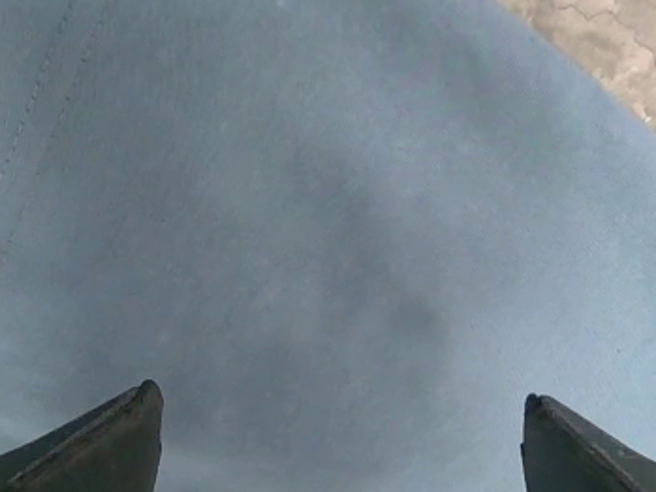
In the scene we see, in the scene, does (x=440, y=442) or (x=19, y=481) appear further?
(x=440, y=442)

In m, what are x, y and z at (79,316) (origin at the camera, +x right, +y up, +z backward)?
(-0.057, -0.017, -0.172)

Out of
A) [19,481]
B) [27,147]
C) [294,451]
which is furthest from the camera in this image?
[294,451]

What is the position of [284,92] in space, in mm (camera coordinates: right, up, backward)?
(-10, 34, -171)

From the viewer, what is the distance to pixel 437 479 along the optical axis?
0.730 ft

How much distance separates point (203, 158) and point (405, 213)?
53mm

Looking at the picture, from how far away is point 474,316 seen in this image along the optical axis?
0.207 m

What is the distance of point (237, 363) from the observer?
0.189m

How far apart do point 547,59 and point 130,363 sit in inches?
5.08

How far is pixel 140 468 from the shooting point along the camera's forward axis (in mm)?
136

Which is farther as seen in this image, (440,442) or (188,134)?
(440,442)

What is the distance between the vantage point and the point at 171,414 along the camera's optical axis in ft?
0.615

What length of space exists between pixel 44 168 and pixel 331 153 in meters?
0.064

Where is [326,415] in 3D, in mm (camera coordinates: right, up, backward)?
(0, -47, -202)

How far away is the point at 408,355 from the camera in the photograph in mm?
205

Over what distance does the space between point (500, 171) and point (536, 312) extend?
46mm

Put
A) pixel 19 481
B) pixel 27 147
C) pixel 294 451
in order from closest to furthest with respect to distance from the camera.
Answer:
pixel 19 481 < pixel 27 147 < pixel 294 451

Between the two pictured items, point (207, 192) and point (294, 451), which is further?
point (294, 451)

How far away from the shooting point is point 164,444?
18.9 cm

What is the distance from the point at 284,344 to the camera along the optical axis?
7.53 inches

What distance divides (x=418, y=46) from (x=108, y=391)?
111 millimetres

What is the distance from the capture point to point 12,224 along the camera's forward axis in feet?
0.531

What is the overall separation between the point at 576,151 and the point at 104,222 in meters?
0.123
